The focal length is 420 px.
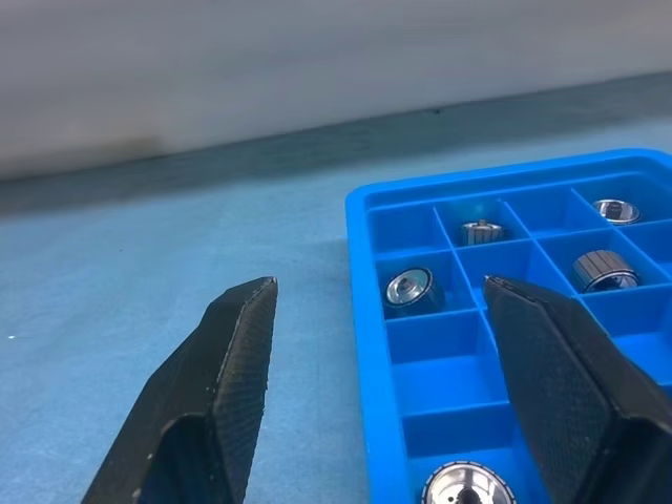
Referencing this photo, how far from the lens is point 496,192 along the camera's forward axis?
303 millimetres

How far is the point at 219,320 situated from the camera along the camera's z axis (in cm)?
7.8

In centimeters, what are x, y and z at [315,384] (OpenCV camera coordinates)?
(-1.2, 7.3, 23.4)

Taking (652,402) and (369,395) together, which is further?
(369,395)

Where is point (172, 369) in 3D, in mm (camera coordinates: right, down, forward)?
(-27, 19, 69)

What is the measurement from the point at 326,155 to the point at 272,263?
21.9cm

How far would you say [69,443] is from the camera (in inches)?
9.06

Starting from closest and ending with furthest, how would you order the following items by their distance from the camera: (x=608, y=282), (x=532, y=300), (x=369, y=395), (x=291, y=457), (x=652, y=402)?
1. (x=652, y=402)
2. (x=532, y=300)
3. (x=369, y=395)
4. (x=291, y=457)
5. (x=608, y=282)

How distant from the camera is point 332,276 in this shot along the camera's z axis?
31.2 cm

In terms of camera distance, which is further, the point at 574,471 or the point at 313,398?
the point at 313,398

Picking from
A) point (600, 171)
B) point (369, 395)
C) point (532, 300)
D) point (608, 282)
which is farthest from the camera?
point (600, 171)

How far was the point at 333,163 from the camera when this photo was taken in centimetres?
49.1

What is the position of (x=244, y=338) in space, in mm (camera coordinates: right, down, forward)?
(-17, 15, 76)

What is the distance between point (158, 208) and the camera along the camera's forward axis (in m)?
0.474

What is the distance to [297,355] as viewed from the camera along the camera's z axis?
0.254 metres

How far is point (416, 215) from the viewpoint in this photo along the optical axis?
0.309 m

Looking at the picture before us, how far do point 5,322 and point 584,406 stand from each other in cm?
41.7

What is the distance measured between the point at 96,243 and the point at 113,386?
0.225 meters

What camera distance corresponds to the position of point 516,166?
0.303 m

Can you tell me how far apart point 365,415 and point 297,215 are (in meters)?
0.270

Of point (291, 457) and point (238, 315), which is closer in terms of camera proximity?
point (238, 315)

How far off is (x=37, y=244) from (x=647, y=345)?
0.551 meters
